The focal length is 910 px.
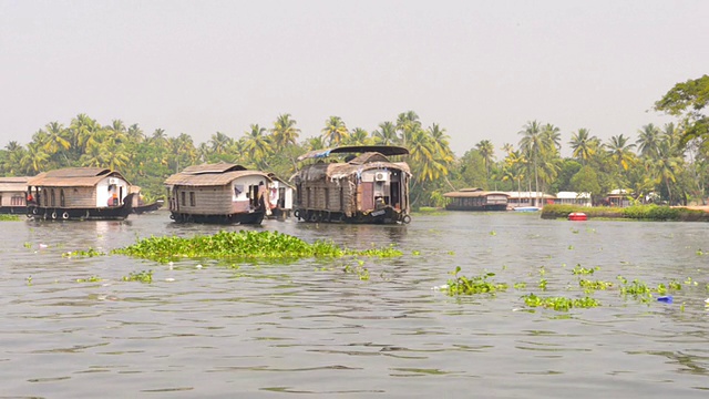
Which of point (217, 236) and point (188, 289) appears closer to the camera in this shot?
point (188, 289)

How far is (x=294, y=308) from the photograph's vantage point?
14.8 m

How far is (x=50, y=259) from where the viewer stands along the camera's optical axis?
2634 centimetres

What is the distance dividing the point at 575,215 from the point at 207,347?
72.2 meters

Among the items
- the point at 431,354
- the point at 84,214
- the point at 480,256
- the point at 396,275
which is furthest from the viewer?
the point at 84,214

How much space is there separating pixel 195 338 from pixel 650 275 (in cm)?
1403

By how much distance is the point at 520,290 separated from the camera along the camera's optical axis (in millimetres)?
17766

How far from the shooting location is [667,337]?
1173cm

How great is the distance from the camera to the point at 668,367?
31.7ft

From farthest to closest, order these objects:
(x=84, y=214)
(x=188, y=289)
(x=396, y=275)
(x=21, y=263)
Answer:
(x=84, y=214) → (x=21, y=263) → (x=396, y=275) → (x=188, y=289)

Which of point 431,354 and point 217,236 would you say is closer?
point 431,354

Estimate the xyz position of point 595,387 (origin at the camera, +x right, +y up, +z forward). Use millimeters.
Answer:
(2271, -1770, 8617)

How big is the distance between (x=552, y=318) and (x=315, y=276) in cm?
808

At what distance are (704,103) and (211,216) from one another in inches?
1349

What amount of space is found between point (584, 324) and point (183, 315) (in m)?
5.91

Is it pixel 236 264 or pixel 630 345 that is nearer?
pixel 630 345

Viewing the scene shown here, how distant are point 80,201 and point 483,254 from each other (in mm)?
49218

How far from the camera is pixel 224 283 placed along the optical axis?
18828mm

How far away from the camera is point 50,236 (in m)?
43.0

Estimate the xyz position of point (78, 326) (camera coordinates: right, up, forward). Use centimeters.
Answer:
(-382, -175, 1262)

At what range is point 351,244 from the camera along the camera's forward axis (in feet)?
116

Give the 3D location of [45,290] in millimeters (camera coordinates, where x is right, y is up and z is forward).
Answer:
(-5885, -1743, 17438)

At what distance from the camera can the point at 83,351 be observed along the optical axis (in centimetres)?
1051
